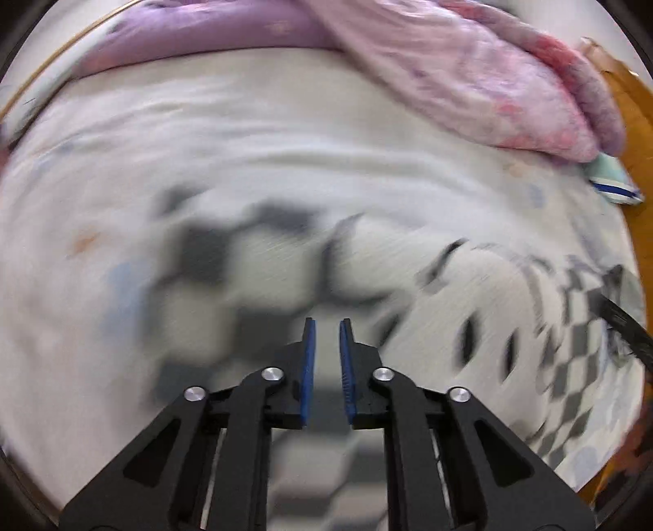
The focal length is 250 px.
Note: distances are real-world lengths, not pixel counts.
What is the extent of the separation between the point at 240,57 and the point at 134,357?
0.47 metres

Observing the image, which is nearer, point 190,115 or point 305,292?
point 305,292

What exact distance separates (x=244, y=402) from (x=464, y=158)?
36.8 cm

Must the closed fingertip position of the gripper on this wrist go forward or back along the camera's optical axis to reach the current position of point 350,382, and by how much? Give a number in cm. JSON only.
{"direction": "back", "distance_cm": 5.4}

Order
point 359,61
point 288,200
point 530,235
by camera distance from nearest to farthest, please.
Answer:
1. point 288,200
2. point 530,235
3. point 359,61

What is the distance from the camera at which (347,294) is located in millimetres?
183

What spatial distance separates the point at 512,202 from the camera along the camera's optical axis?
280 mm

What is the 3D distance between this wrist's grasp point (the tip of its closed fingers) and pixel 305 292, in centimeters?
5.4

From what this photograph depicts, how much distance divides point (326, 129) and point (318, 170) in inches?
2.81

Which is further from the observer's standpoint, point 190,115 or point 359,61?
point 359,61

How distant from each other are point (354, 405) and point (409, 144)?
0.998 ft

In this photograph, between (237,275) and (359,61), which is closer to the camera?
(237,275)

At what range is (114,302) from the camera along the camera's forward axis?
163 millimetres

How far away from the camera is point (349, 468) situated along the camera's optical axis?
14.9cm

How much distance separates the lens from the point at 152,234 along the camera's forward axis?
190 millimetres

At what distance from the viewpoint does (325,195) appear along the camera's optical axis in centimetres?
22.5

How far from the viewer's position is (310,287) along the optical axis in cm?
18.2

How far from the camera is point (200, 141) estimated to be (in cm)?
23.9

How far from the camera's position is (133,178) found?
21.5 cm

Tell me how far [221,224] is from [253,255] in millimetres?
41

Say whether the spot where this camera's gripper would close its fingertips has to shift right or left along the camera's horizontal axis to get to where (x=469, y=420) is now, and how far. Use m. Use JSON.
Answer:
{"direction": "right", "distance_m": 0.041}

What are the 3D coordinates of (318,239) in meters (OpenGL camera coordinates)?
(-0.007, 0.018, -0.194)

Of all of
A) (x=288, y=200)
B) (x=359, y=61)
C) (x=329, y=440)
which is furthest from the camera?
(x=359, y=61)

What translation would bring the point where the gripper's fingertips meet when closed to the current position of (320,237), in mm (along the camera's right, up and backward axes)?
(-5, 55, -66)

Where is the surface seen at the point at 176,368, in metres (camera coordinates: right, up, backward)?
(-0.114, -0.080, -0.153)

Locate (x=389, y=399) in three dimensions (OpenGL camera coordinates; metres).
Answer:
(0.019, -0.042, -0.067)

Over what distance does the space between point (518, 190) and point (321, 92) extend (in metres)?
0.33
